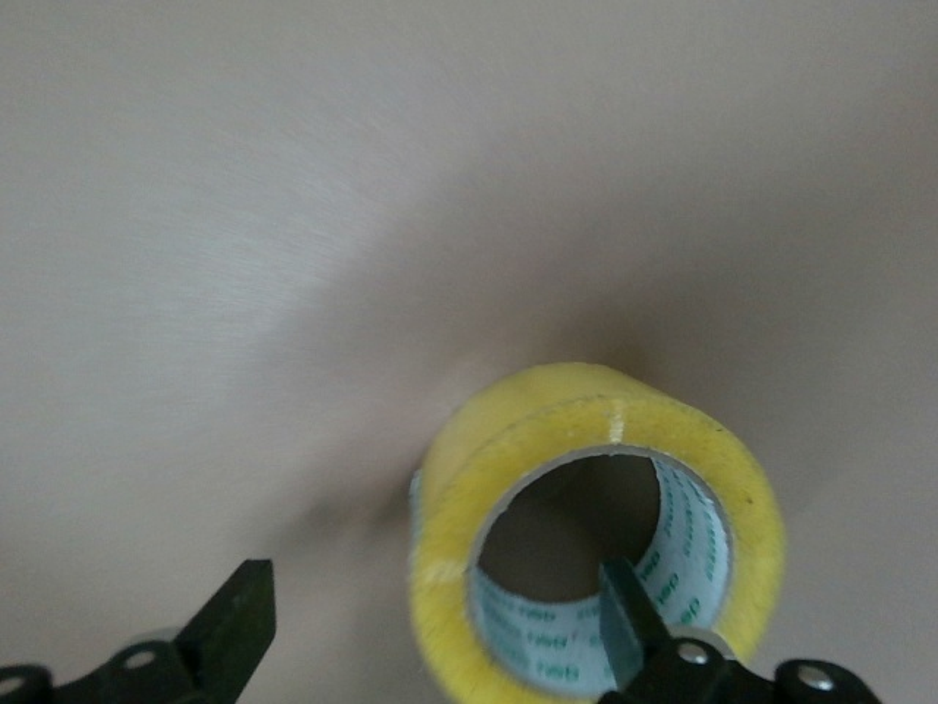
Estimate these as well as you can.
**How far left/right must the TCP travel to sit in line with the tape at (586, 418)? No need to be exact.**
About 0.04 meters right.

